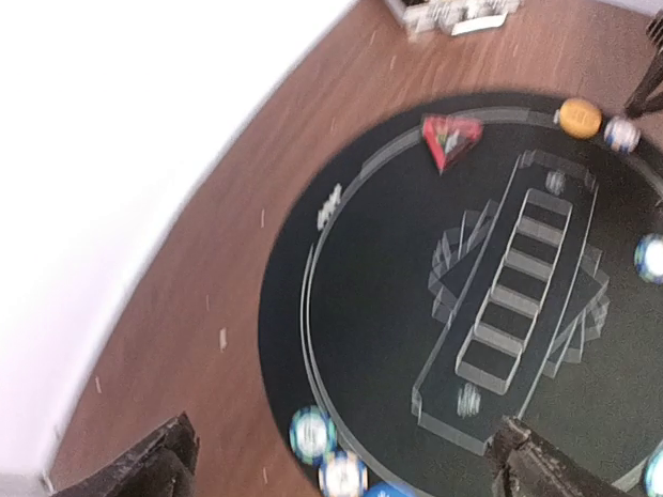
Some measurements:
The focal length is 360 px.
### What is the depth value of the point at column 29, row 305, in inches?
about 13.0 in

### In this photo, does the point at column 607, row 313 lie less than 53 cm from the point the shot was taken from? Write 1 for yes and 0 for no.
1

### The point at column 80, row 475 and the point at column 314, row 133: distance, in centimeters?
about 54.9 cm

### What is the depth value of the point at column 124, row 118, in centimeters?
about 36.6 cm

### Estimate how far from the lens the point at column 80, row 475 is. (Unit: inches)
about 13.0 in

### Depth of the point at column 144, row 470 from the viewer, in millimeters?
about 65 mm

